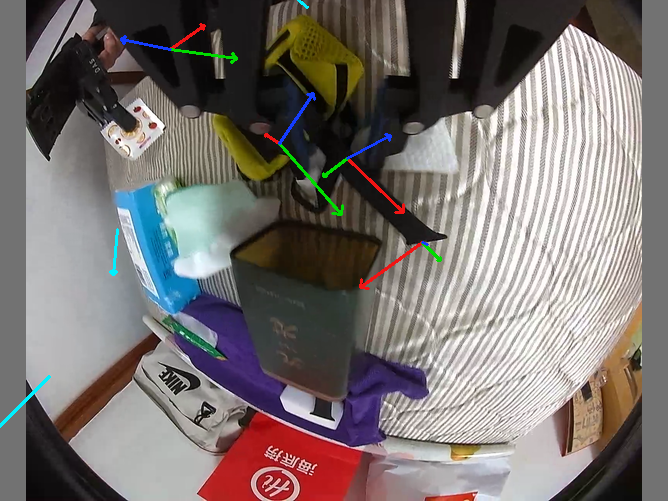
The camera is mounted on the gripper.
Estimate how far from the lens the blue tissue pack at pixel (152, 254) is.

20 cm

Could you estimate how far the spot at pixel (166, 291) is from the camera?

22 cm

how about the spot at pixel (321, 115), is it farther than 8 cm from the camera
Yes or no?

yes

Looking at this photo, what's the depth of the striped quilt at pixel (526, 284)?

12 cm

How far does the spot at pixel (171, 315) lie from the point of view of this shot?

29 cm

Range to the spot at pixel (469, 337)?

16 cm

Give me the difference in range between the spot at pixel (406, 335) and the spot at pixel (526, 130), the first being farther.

8 cm

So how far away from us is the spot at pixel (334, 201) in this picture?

16 cm

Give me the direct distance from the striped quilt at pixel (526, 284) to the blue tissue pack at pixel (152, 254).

34 cm

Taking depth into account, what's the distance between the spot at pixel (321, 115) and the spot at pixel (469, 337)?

19 cm

